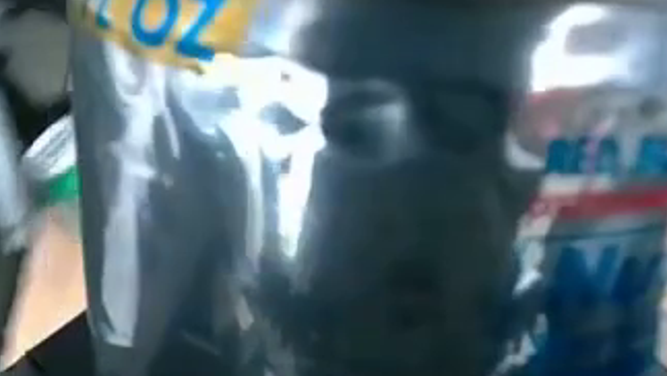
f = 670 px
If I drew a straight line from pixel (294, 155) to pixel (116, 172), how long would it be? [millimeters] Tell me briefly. It's about 19 millimeters.
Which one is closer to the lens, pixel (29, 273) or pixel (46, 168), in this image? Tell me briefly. Pixel (46, 168).
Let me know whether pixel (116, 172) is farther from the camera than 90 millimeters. nope
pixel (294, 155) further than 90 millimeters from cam nope
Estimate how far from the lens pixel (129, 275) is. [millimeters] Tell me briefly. It's about 63 millimeters away.
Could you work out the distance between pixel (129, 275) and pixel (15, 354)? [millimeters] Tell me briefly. ~496 millimeters
